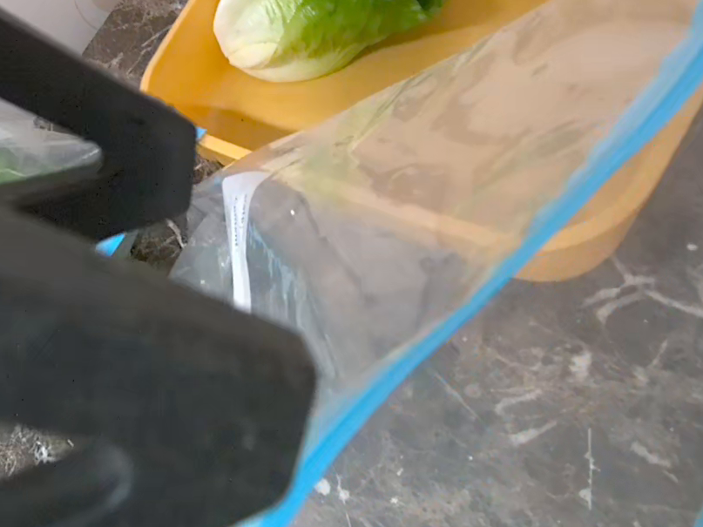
camera range to the spot at (76, 182): 91 mm.
farther of the spot at (278, 12) and the spot at (57, 200): The spot at (278, 12).
distance the spot at (265, 22) to the spot at (520, 421): 298 mm.
camera range to the spot at (520, 421): 316 mm.
the spot at (135, 152) depth from viewpoint: 91 mm.
farther from camera (the spot at (265, 22) vs the spot at (71, 221)): The spot at (265, 22).
